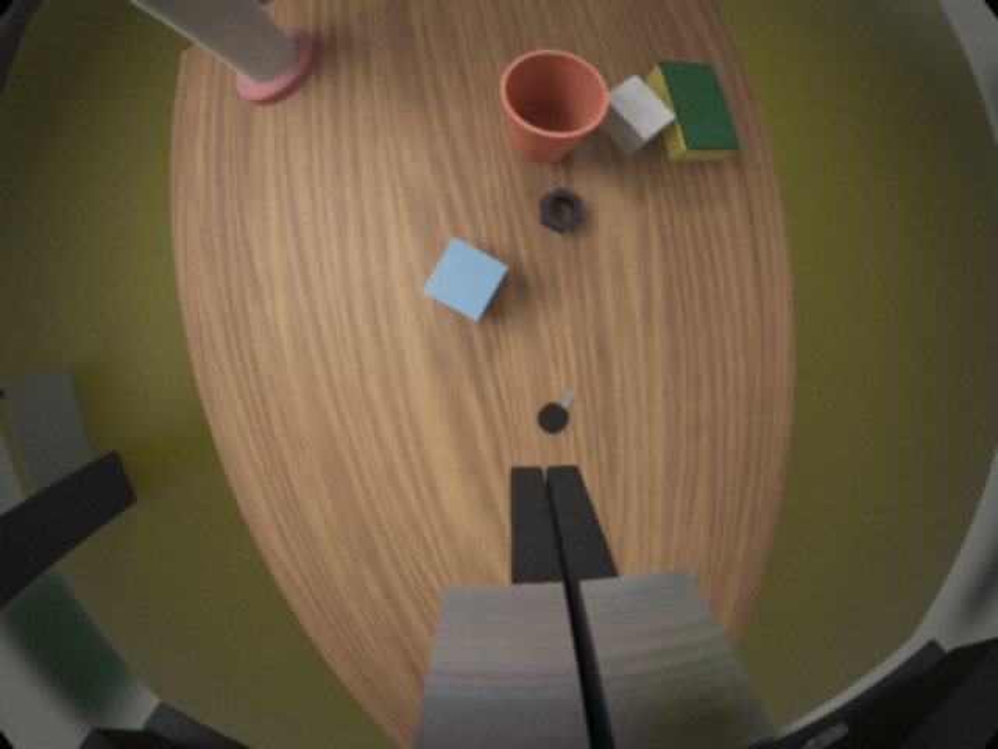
(1) Which way should the end effector shift to line up with the sponge at (693,111), left or right?
Solution: Right
(2) Which way should the end effector shift to line up with the cube at (465,278), left or right?
Solution: Left
(3) Which way should the end effector shift to line up with the block at (633,116), left or right?
Solution: Right
(4) Which way should the end effector shift to line up with the nut at (569,202), left or right?
Solution: Right
(5) Which way should the end effector shift to line up with the spot at pixel (286,252), left or right?
Solution: Left
